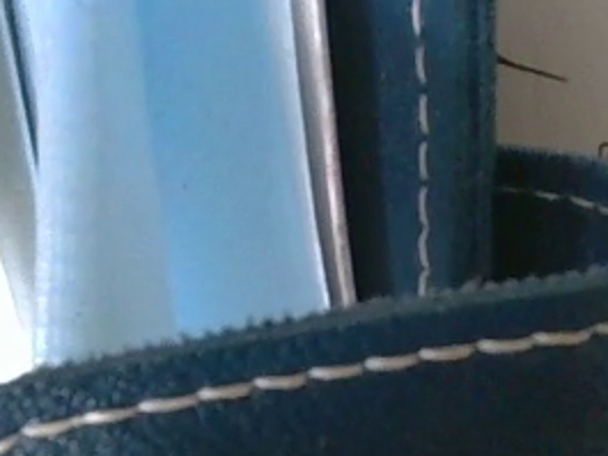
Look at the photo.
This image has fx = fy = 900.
Taking depth into account, the spot at (x=528, y=163) and the spot at (x=83, y=193) are 3.6 cm apart.
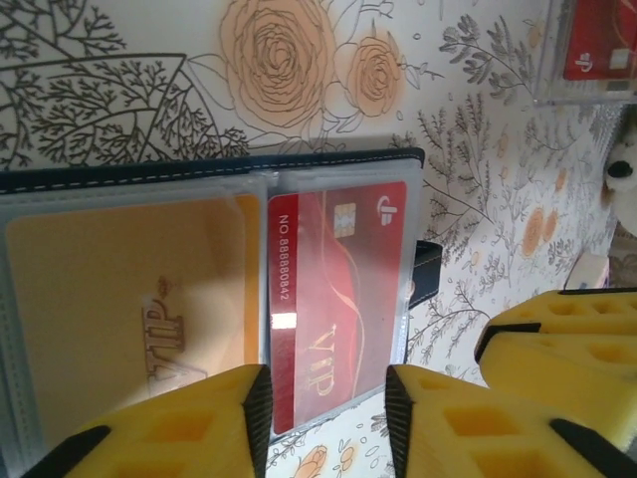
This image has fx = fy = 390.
Taking depth into account, the spot at (x=145, y=202) and the spot at (x=164, y=320) are 2.9 cm apart.
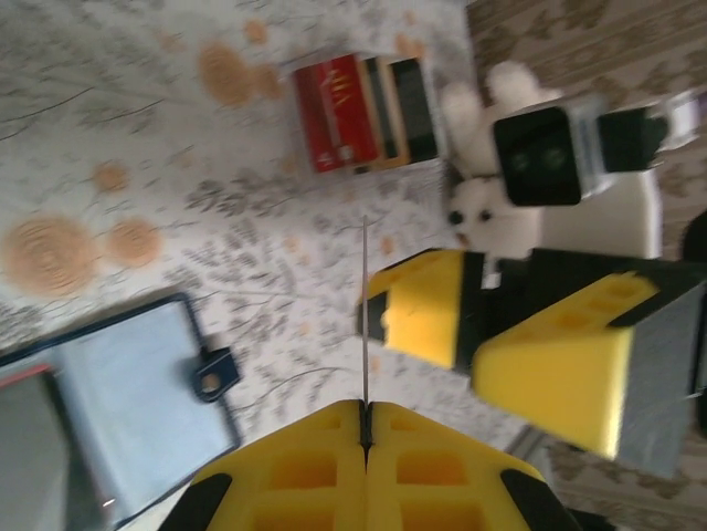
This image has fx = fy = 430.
Taking depth into account, the spot at (x=508, y=92) and the spot at (x=557, y=466) are 59.3 cm apart.
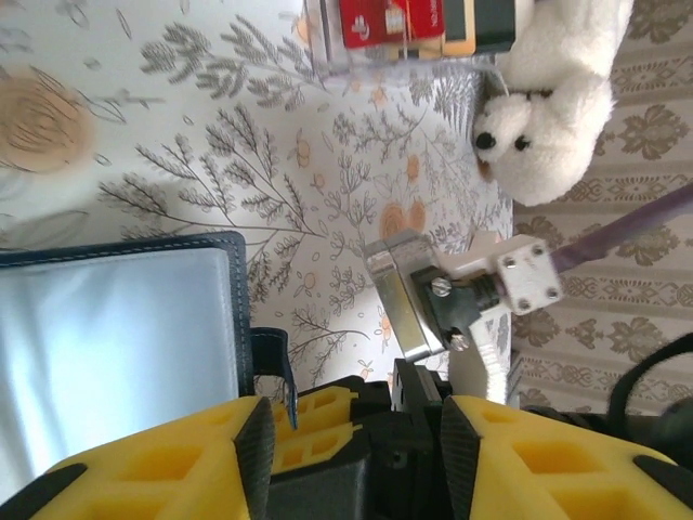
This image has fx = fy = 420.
Taking depth into account, the spot at (x=318, y=270) and the spot at (x=115, y=39) are 13.9 cm apart.
